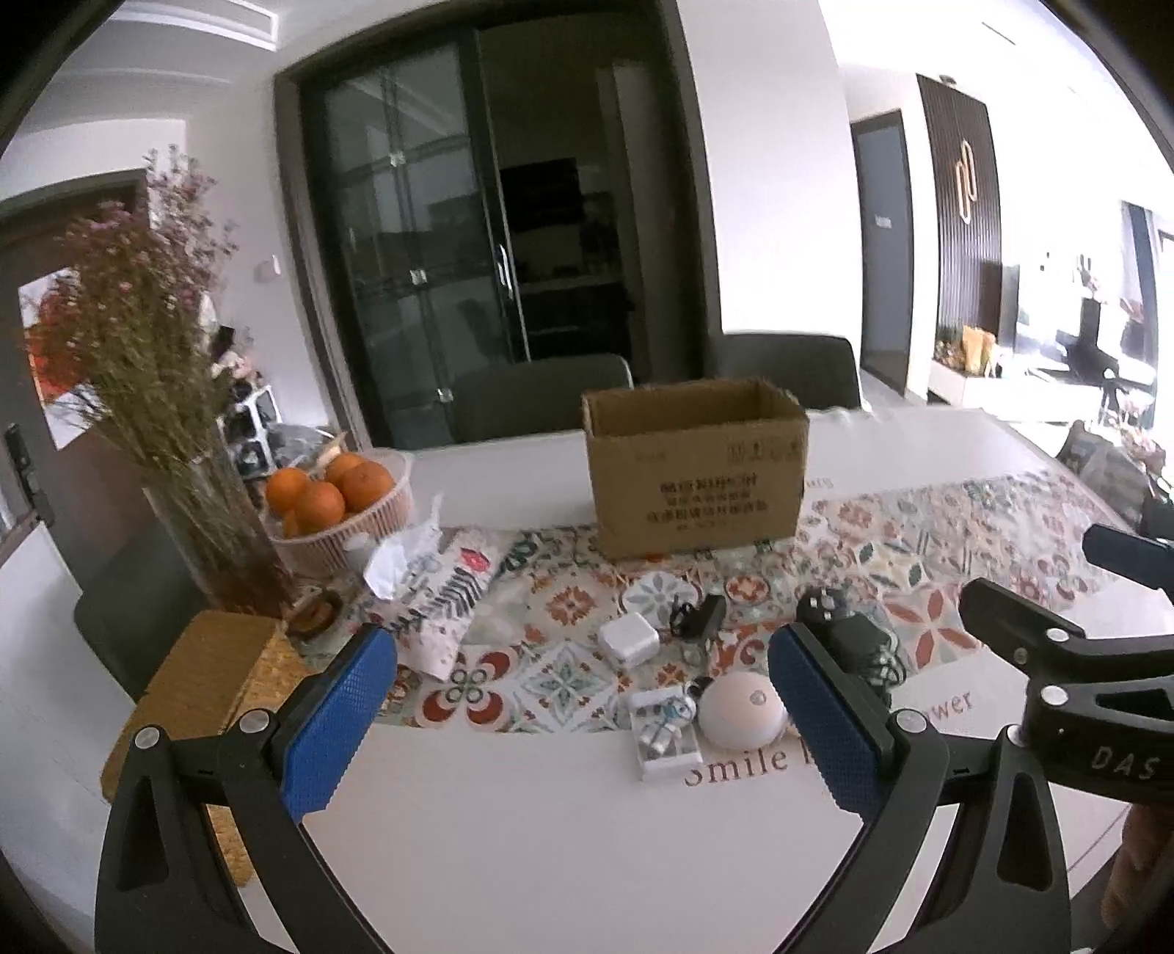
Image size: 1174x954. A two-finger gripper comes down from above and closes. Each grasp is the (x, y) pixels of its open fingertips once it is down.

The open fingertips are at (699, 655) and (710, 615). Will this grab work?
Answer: No

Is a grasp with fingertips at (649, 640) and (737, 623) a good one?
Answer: No

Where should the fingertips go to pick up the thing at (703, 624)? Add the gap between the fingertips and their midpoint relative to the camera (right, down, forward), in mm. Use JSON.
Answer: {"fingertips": [[661, 615], [728, 634]], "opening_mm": 69, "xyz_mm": [107, 120, 410]}

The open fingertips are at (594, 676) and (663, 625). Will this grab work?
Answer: Yes

